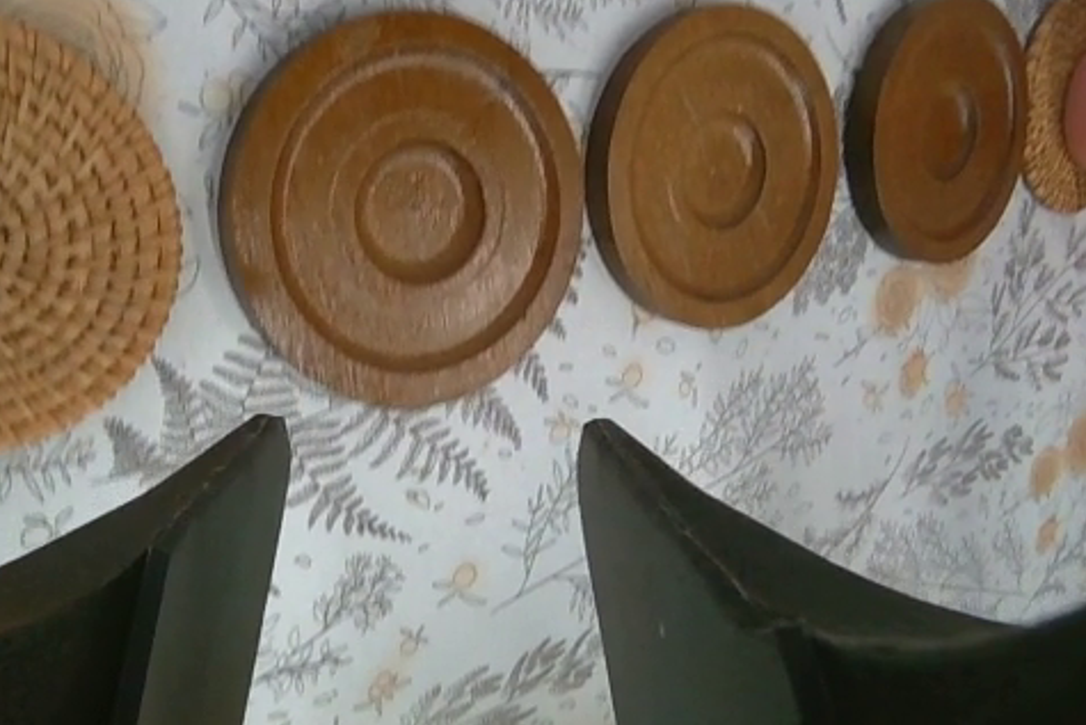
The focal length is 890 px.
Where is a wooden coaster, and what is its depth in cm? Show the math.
Location: (403, 181)
Opposite edges: (272, 340), (539, 73)
Apparent span = sqrt((539 - 272)^2 + (340 - 73)^2) = 378 px
Physical span ≈ 10.7 cm
Depth = focal length * physical span / apparent span = 890 * 10.7 / 378 = 25.2 cm
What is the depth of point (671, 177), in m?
0.29
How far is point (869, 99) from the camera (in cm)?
33.3
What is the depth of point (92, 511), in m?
0.22
